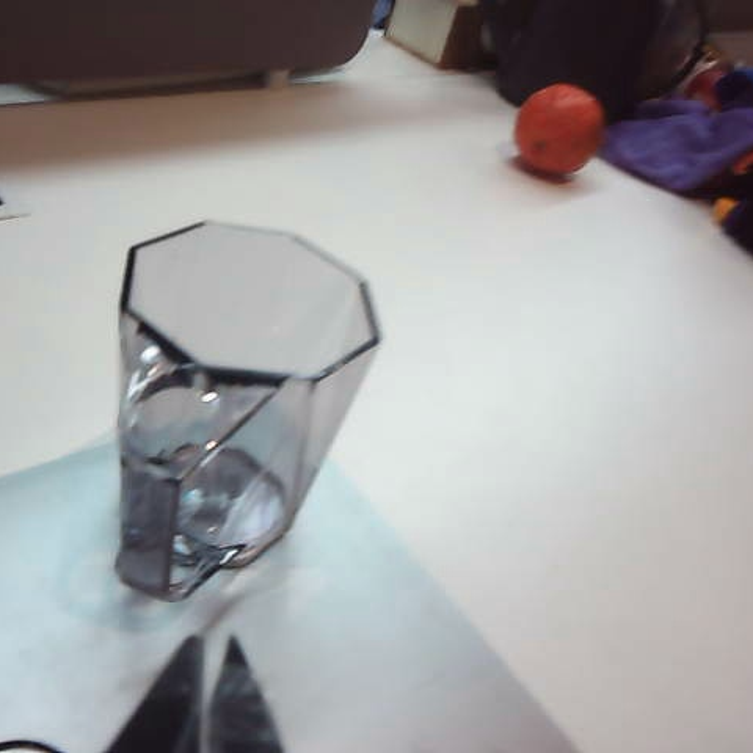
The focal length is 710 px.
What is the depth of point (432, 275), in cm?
49.1
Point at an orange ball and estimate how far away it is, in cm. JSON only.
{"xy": [559, 127], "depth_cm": 61.9}
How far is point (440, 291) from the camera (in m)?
0.477
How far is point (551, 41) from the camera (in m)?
0.750
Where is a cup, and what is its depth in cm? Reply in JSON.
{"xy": [239, 394], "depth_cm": 19.1}
